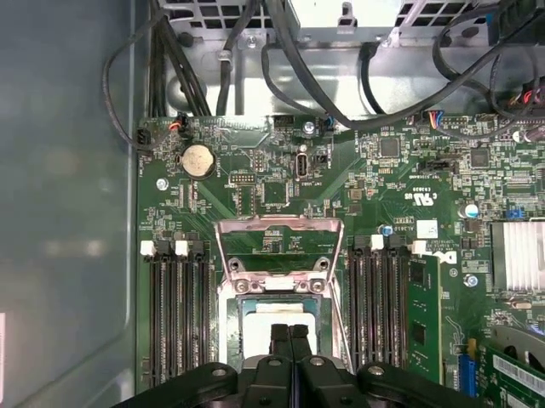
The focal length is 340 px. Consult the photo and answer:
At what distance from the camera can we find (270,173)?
21.7cm

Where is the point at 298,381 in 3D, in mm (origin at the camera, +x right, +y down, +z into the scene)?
(9, 58, 112)

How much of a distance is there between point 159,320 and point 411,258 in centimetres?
15.8

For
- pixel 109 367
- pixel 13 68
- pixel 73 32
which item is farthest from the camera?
pixel 109 367

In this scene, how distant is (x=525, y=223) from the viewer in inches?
8.11

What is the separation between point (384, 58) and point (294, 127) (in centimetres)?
8.5

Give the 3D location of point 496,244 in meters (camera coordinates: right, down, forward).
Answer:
(0.140, 0.023, 0.208)

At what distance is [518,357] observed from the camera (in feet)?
0.550

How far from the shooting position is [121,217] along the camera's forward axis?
20.0cm

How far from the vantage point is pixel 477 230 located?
20.9 cm

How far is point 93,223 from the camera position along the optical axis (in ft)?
0.555

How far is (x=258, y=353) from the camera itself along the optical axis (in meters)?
0.201

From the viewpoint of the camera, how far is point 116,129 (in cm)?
19.4

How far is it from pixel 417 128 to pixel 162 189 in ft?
0.555

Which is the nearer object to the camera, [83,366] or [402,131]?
[83,366]

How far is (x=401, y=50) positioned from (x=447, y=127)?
0.215 ft

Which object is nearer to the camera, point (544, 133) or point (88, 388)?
point (88, 388)

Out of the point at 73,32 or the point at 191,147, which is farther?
the point at 191,147

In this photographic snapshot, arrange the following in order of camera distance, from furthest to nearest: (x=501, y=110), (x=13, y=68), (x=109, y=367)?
1. (x=501, y=110)
2. (x=109, y=367)
3. (x=13, y=68)

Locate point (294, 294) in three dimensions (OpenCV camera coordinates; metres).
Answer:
(0.015, 0.053, 0.208)

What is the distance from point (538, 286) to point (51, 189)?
10.42 inches

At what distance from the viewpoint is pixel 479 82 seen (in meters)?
0.210

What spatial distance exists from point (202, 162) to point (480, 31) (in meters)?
0.211
